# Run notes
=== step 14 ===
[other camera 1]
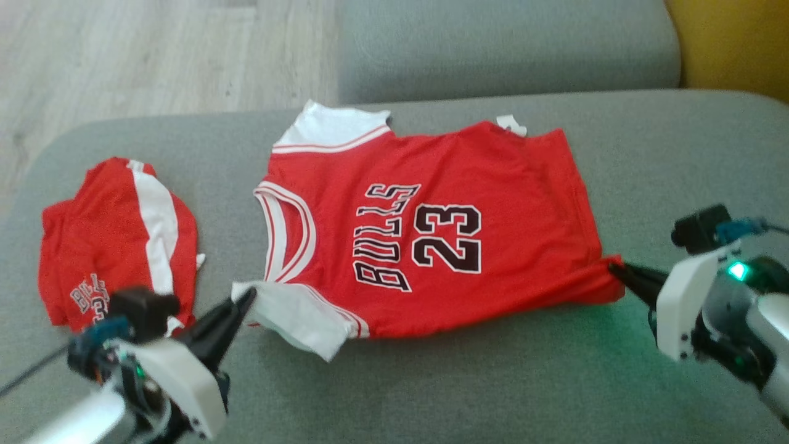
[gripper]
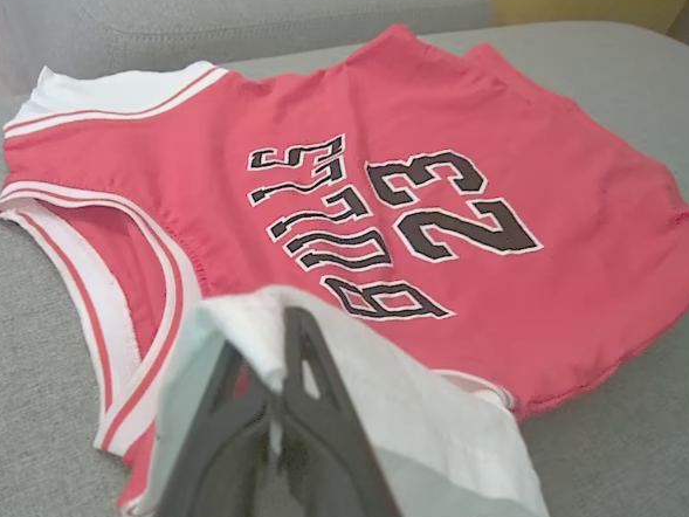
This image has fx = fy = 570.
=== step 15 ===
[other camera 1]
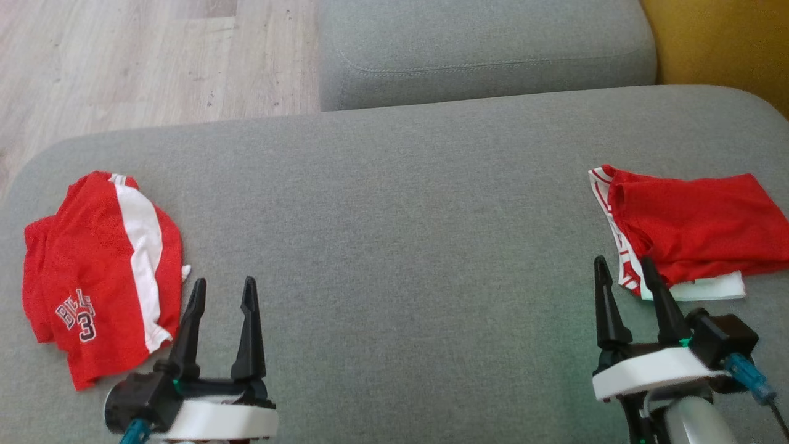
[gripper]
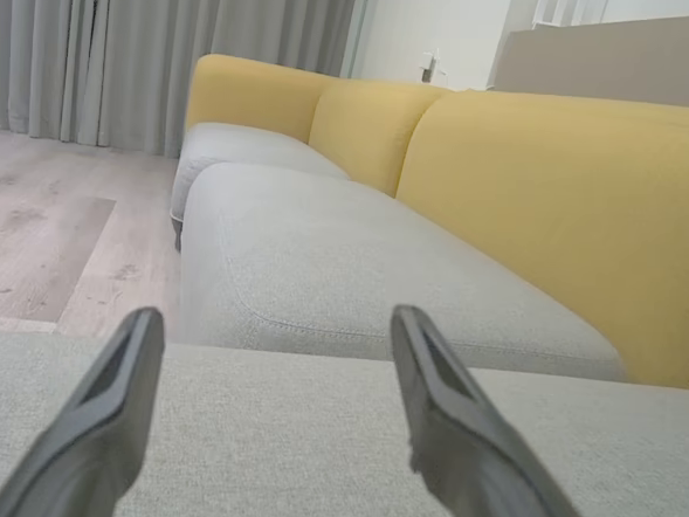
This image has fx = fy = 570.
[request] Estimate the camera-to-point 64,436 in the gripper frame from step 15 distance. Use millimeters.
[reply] 71 mm
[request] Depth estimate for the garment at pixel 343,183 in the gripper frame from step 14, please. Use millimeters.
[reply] 330 mm
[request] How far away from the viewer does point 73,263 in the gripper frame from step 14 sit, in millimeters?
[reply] 265 mm
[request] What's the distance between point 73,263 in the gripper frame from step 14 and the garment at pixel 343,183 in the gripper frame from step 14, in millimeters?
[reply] 153 mm
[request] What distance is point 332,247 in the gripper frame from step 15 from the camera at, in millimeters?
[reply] 858 mm
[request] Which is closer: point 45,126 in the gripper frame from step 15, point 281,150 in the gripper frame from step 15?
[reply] Point 281,150 in the gripper frame from step 15
